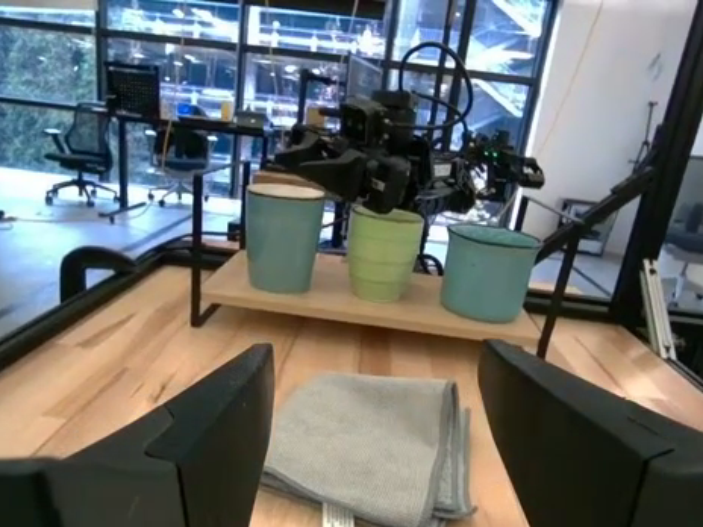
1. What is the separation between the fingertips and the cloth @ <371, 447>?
29.0 centimeters.
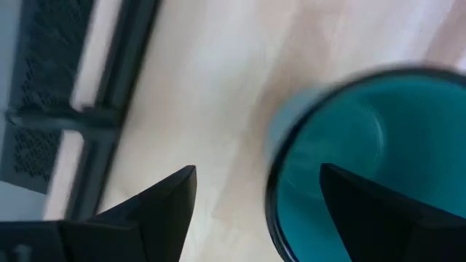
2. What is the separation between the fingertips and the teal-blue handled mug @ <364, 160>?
11.9 centimeters.
